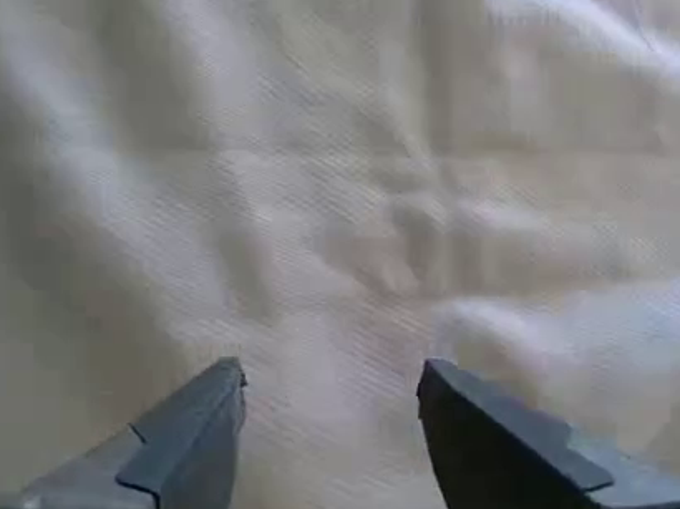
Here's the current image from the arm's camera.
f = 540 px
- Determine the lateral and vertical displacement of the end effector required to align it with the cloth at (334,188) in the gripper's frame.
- 0.1 inches right, then 1.1 inches up
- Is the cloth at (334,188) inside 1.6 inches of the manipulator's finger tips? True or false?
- false
